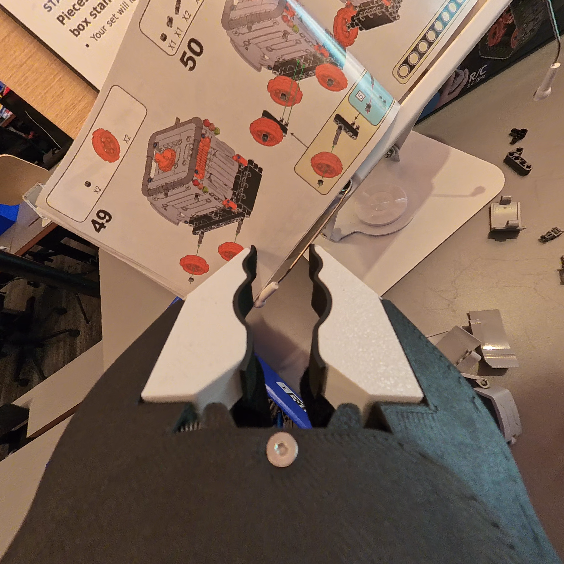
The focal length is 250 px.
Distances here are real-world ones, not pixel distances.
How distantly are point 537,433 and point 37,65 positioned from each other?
15.86 inches

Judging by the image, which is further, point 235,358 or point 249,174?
point 249,174

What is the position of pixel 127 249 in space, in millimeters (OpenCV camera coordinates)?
(-90, -19, 146)

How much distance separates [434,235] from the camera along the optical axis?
0.922ft

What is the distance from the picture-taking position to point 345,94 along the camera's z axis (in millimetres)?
122

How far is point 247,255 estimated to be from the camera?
0.398 feet

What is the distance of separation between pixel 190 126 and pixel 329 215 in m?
0.086

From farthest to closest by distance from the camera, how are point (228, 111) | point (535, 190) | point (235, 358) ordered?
point (535, 190) → point (228, 111) → point (235, 358)

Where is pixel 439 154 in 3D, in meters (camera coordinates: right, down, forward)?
(0.199, -0.161, 0.311)

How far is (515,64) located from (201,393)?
512 millimetres

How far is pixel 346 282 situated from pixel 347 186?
2.69 inches

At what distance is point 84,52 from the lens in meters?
0.120

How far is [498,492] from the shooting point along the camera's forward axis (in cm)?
4.8

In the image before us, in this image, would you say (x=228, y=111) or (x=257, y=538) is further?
(x=228, y=111)

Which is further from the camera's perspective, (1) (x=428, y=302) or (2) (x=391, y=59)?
(1) (x=428, y=302)

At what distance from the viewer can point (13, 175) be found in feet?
4.498

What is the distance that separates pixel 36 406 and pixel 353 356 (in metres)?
1.201

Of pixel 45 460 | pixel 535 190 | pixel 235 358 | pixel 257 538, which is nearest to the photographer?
pixel 257 538

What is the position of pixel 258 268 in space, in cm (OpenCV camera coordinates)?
(-1.4, -0.9, 15.3)

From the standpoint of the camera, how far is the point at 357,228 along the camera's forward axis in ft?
1.038

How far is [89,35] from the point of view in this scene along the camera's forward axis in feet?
0.393

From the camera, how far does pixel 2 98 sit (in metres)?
1.992

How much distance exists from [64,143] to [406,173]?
281.3 centimetres
